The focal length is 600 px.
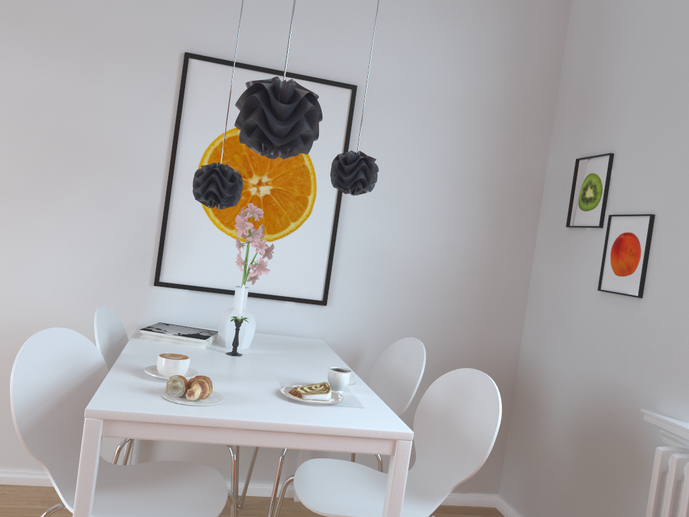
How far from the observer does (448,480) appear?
195cm

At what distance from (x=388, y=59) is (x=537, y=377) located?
1692 mm

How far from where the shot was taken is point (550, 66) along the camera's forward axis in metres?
3.03

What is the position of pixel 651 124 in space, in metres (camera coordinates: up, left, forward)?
(0.50, -1.28, 2.36)

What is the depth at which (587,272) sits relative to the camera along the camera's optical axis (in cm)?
263

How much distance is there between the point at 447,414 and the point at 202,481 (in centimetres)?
86

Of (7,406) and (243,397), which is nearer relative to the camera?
(243,397)

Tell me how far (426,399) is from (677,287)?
976 millimetres

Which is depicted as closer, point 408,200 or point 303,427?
point 303,427

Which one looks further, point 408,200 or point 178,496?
point 408,200

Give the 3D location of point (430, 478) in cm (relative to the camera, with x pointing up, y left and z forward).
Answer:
(-77, -35, 202)

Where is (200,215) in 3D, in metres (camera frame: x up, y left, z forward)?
(0.16, 0.57, 2.71)

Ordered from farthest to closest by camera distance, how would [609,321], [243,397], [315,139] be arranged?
[609,321]
[315,139]
[243,397]

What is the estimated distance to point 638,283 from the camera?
7.55 ft

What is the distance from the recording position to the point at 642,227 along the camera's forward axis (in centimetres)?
231

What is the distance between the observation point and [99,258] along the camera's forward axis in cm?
264

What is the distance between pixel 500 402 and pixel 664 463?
578 mm

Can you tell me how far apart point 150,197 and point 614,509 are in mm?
2286

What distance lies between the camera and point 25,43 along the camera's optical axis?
99.9 inches

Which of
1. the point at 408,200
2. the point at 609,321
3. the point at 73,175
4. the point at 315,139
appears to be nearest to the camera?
the point at 315,139

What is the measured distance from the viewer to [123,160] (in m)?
2.64

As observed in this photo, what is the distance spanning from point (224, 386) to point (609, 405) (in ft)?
5.14

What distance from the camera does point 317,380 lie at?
2012 millimetres
